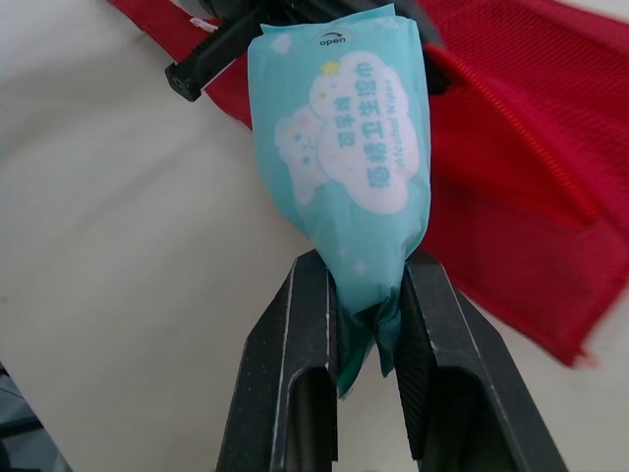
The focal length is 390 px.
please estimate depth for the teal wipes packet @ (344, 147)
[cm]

Approximately 7.9 cm

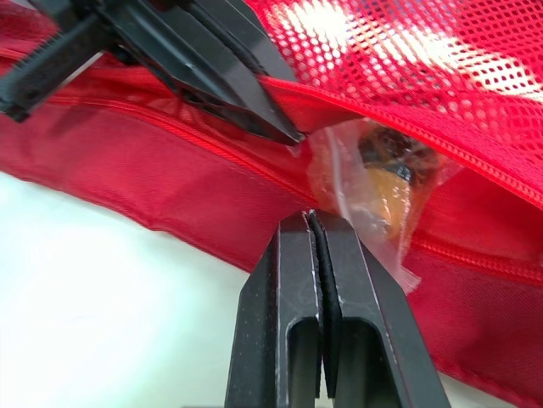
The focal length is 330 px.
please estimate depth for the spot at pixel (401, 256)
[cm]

Approximately 9.8 cm

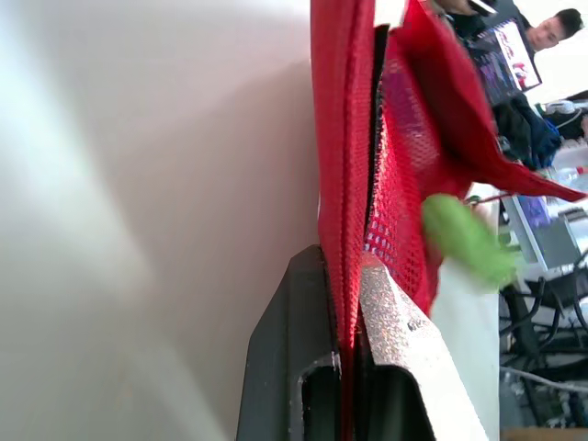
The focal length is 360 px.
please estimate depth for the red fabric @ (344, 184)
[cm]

Approximately 6.4 cm

